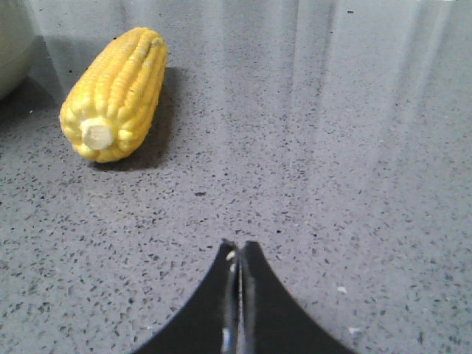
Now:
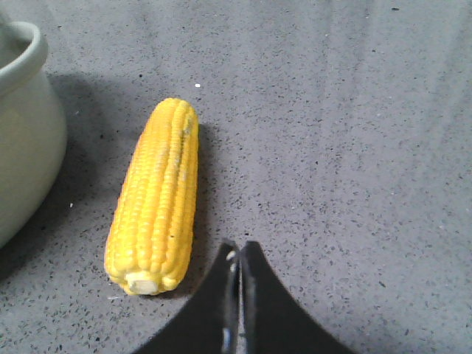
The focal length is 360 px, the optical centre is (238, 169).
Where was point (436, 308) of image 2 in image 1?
[390, 176]
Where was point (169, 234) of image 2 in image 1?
[130, 89]
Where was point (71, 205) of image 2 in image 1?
[31, 111]
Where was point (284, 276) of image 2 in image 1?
[243, 157]
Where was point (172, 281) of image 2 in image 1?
[129, 134]
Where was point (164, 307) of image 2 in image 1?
[119, 177]
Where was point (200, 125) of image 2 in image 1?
[169, 68]
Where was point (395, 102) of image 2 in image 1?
[351, 60]
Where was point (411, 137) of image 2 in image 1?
[366, 78]
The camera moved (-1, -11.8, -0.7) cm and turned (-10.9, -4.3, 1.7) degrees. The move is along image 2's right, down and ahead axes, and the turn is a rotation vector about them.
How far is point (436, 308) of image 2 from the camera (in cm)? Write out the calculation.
Same point in image 1: (390, 176)
Lens distortion: small
With the camera's turn undone = (390, 176) rotated by (10.9, 4.3, -1.7) degrees = (425, 101)
Parallax in y = 101 - 308 = -207 px
Pixels from centre = 101 - 169 = -68 px
Depth = (focal length * move down - pixels from centre * move ahead) / parallax = (360 * (-11.8) - (-68) * (-0.7)) / (-207) = (-4248 - 47.6) / (-207) = -4295.6 / (-207) = 20.8 cm
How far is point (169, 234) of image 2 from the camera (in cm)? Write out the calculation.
Same point in image 1: (130, 89)
Lens distortion: small
With the camera's turn undone = (130, 89) rotated by (10.9, 4.3, -1.7) degrees = (150, 19)
Parallax in y = 19 - 234 = -215 px
Pixels from centre = 19 - 169 = -150 px
Depth = (focal length * move down - pixels from centre * move ahead) / parallax = (360 * (-11.8) - (-150) * (-0.7)) / (-215) = (-4248 - 105) / (-215) = -4353 / (-215) = 20.2 cm
